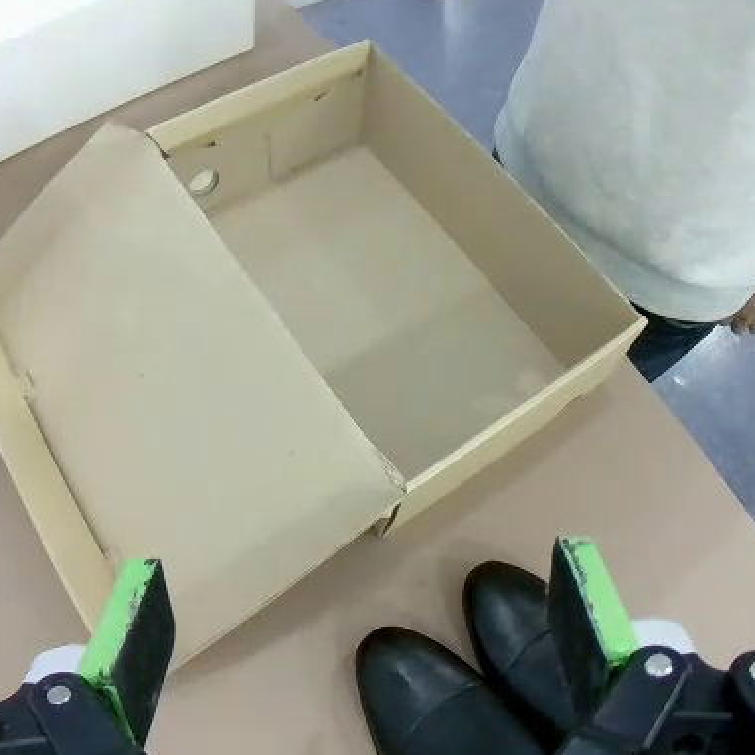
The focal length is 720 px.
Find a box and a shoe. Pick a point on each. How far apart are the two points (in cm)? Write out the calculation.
Box: pixel (165, 376), depth: about 47.6 cm
Shoe: pixel (441, 728), depth: about 38.9 cm
Gap across the image: about 27.8 cm
Depth gap = 47.6 - 38.9 = 8.7 cm
Straight-line distance = sqrt(gap across the image^2 + depth gap^2) = sqrt(27.8^2 + 8.7^2) = 29.1 cm
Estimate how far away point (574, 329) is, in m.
0.527
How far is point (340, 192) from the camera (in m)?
0.645
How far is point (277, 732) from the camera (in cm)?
43.2
